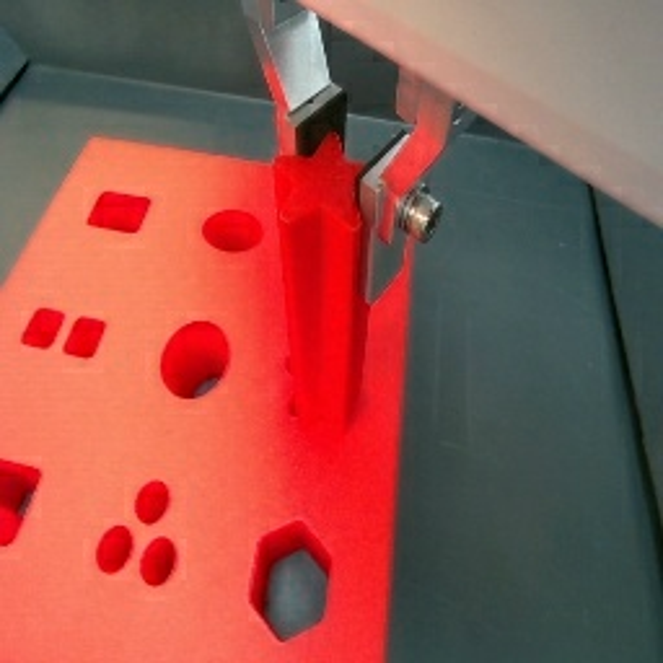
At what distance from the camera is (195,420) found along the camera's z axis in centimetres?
19.8

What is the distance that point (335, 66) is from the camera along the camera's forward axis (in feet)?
1.132

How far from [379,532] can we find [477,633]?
79mm

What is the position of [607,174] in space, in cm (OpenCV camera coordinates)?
(4.4, -1.8, 6.3)

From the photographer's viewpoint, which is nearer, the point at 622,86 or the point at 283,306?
the point at 622,86

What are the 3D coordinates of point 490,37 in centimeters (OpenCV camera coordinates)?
(2.7, -3.5, 6.4)

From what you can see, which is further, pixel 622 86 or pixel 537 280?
pixel 537 280

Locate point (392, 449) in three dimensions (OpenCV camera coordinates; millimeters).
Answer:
(33, 42, 193)

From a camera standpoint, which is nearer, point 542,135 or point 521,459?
point 542,135

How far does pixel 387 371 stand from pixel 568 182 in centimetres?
24.5

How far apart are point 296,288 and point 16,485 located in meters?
0.188

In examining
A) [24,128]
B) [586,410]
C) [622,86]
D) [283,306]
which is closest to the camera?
[622,86]

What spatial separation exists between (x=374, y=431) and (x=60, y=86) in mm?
402

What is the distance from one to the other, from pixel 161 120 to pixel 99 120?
0.058 metres

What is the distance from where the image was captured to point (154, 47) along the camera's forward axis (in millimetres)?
369

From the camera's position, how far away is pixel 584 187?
0.339 meters

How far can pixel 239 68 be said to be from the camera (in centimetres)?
36.8

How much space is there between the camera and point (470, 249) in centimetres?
31.0

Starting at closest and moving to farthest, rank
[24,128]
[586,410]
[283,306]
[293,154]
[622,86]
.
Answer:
[622,86], [293,154], [283,306], [586,410], [24,128]

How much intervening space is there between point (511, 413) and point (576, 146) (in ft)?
0.710

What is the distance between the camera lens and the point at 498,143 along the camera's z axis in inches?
14.18

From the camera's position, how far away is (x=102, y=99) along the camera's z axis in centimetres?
38.1

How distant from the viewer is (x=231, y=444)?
193mm
